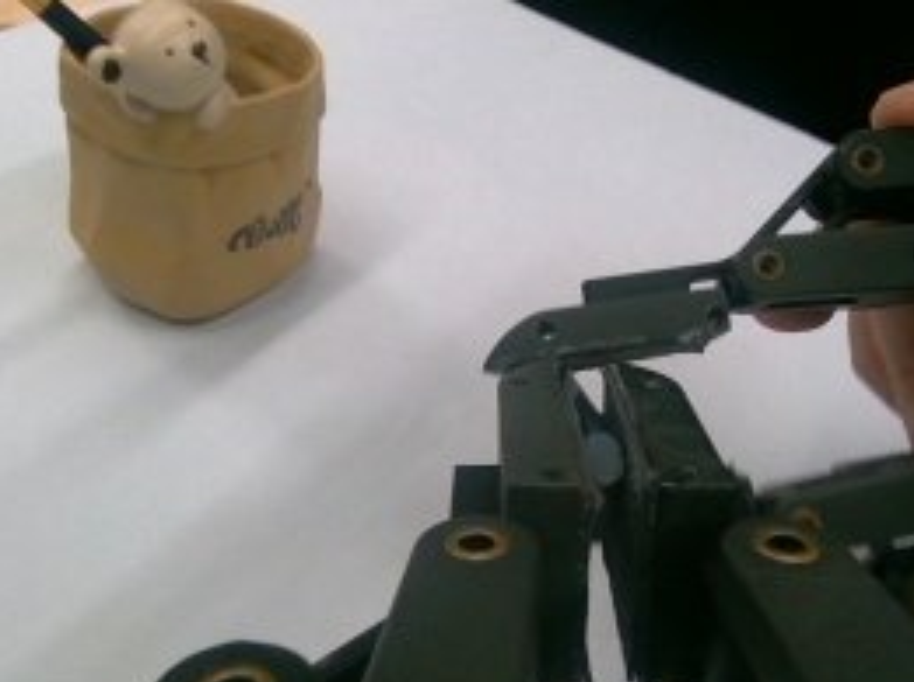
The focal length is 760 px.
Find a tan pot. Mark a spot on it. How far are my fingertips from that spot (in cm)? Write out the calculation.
Where the fingertips would meet: at (575, 433), depth ≈ 11.2 cm
Tan pot: at (194, 201), depth ≈ 22.7 cm
Forward = object depth - fingertip depth = 22.7 - 11.2 = 11.5 cm
Right of the fingertips ≈ -10.4 cm
Down from the fingertips ≈ -6.8 cm
Total distance = √(forward² + right² + down²) = √(11.5² + (-10.4)² + (-6.8)²) = 16.9 cm
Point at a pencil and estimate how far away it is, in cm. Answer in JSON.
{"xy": [78, 33], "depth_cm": 21.0}
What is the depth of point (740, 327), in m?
0.327
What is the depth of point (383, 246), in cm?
31.2
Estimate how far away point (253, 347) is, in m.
0.262
